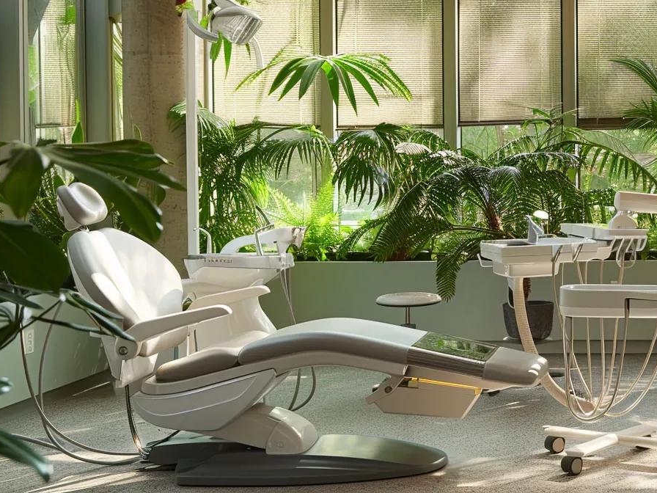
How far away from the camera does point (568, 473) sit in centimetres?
323

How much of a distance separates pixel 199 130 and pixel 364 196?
3.81 feet

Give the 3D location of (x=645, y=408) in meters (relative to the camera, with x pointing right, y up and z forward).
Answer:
(1.35, -0.69, 4.26)

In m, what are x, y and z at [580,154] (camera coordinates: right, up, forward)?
(1.38, 0.51, 5.54)

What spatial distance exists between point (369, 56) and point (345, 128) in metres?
0.50

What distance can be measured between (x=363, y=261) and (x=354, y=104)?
2.98 ft

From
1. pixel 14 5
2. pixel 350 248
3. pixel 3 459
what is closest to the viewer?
pixel 3 459

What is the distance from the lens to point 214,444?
3.57 meters

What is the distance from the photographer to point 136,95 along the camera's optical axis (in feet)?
17.1

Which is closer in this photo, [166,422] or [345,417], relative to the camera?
[166,422]

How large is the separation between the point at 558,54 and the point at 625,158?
1.00 m

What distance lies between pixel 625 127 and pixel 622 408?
7.90 feet

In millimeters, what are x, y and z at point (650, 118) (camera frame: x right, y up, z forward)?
(1823, 729, 5673)

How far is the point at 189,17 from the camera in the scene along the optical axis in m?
4.11

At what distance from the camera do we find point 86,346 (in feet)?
16.5

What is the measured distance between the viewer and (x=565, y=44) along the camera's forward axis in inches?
244

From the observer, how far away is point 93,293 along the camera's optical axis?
3204mm

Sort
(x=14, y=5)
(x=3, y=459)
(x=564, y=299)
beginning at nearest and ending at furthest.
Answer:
(x=564, y=299) < (x=3, y=459) < (x=14, y=5)

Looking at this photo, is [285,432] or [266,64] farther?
[266,64]

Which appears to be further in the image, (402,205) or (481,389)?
(402,205)

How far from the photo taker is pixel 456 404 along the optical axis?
3.26 meters

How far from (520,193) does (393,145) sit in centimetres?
87

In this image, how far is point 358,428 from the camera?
409 cm
